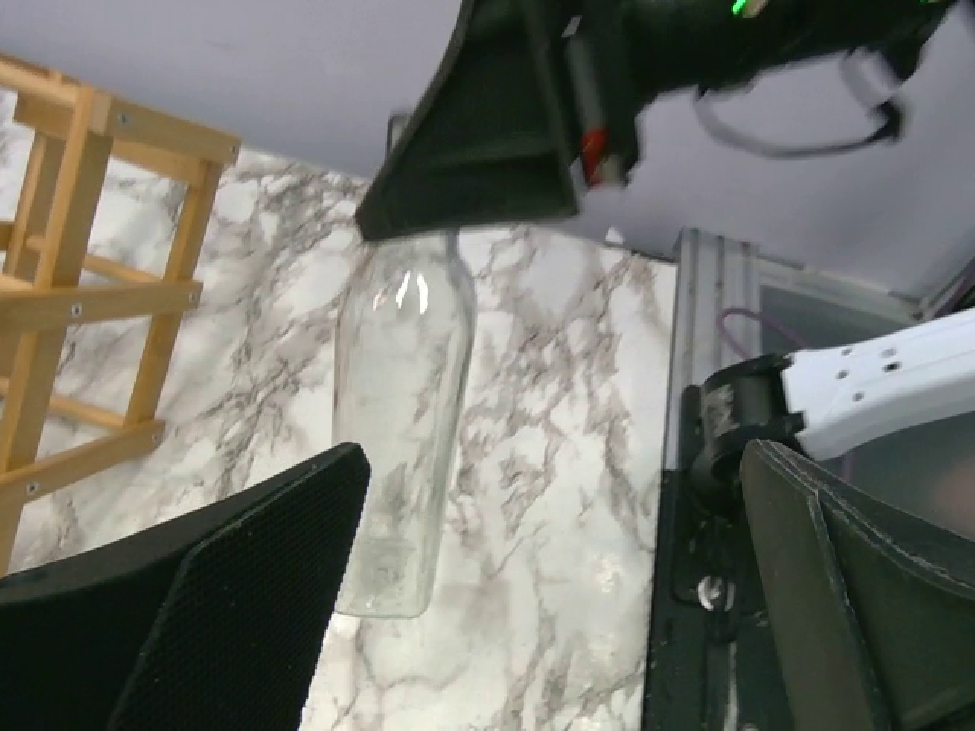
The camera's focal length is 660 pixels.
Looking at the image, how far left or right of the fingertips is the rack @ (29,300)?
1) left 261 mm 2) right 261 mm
1
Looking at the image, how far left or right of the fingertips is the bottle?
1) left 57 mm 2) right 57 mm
1
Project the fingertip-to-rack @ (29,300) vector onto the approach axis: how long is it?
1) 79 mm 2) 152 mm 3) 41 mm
2
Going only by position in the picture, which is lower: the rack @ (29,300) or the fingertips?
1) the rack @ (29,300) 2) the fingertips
2
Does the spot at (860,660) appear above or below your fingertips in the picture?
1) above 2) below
2
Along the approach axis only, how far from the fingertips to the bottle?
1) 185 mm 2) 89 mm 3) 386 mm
2
